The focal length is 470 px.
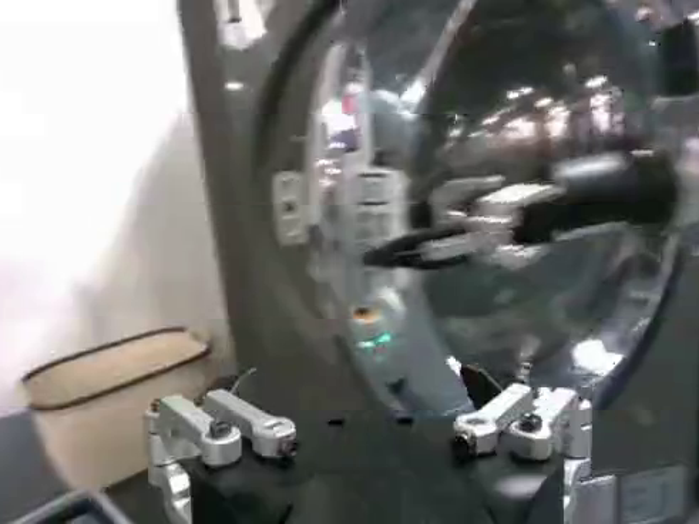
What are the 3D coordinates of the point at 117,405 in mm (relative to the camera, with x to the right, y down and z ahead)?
(-460, 283, 916)

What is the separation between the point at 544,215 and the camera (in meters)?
0.27

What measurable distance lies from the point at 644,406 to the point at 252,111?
669 millimetres

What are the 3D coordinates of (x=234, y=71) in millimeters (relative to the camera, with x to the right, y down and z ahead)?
(-134, -220, 544)

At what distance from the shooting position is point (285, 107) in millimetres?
549

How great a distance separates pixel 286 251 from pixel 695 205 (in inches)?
16.10

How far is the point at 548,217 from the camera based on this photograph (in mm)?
272

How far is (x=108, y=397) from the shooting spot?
914 millimetres

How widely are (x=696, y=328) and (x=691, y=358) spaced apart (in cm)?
4.5

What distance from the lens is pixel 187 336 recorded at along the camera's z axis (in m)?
1.23

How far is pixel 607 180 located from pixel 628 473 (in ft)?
1.79

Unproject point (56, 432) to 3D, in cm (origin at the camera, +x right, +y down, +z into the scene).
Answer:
(-57.2, 33.1, 89.7)

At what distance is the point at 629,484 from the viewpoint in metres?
0.65

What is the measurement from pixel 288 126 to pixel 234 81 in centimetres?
8.2

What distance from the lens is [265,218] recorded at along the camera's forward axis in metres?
0.58

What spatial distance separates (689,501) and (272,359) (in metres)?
0.64

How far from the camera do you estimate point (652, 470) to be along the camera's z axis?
65.2 cm

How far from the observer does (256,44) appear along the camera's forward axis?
533 millimetres
